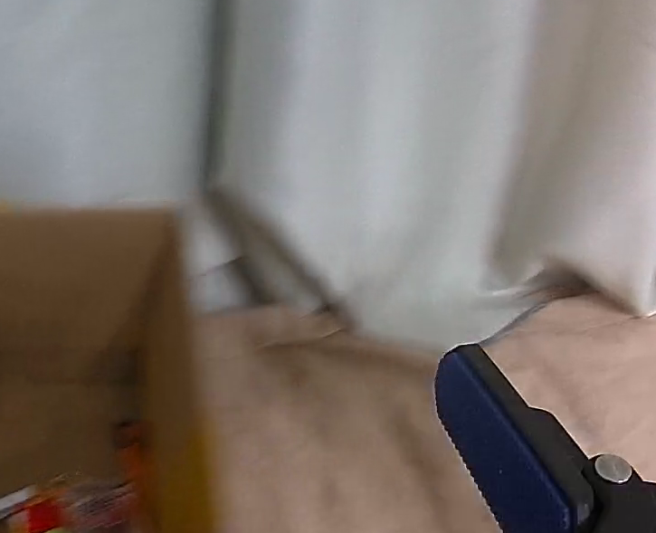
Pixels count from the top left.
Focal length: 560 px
**Question:** what depth is the spot at (x=337, y=73) at
**Answer:** 0.310 m

**Question:** Distance of the spot at (x=149, y=239) from the lens?
**Answer:** 0.315 m

**Question:** What's the camera's distance to the spot at (x=116, y=128)?
**Answer:** 0.286 m

